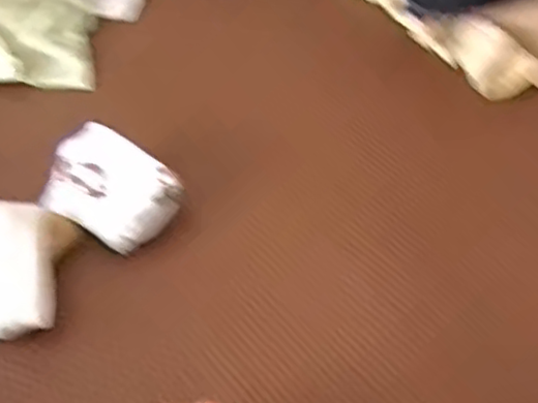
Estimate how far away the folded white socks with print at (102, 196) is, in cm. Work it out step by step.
Opposite edges: (56, 148), (173, 220)
Real span ~ 10.5 cm
Span in the image = sqrt((173 - 56)**2 + (220 - 148)**2) = 137 px
Focal length ~ 690 px
Distance = focal length * real span / span in the image = 690 * 10.5 / 137 = 52.9 cm
